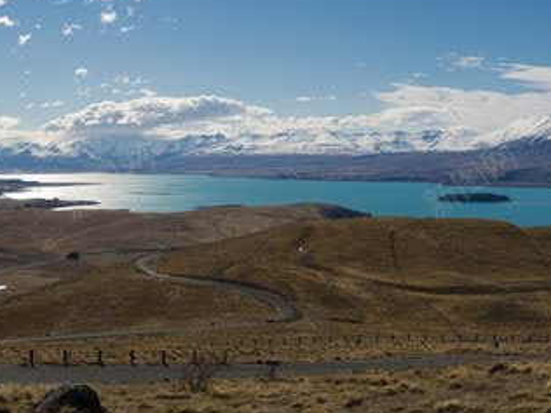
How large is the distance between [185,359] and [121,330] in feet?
102

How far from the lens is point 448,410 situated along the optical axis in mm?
21849

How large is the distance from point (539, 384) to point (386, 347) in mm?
27624

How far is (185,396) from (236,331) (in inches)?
1490

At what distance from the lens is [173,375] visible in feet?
123

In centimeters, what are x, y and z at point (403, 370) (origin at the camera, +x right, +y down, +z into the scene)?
(632, 806, 3849)

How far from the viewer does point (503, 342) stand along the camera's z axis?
60134 mm

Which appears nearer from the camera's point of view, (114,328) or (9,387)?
(9,387)

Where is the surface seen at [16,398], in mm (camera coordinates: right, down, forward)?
(-8735, 6493, 27453)

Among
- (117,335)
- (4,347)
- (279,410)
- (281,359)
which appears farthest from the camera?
(117,335)

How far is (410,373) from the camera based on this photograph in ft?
114

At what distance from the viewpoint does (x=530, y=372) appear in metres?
30.3

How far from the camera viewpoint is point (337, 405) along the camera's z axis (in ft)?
82.8

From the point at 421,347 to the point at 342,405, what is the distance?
2926 cm

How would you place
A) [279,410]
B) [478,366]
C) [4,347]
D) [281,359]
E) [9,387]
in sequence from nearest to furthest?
[279,410]
[9,387]
[478,366]
[281,359]
[4,347]

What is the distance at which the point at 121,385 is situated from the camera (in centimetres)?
3299

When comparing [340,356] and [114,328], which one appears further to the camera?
[114,328]

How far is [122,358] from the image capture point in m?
46.0

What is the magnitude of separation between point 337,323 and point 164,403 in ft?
157

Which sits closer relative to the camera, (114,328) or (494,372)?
(494,372)

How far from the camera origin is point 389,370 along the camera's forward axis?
39255 mm

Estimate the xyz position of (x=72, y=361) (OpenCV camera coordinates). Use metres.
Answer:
(-10.89, 8.36, 43.39)

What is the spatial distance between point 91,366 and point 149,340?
1842cm
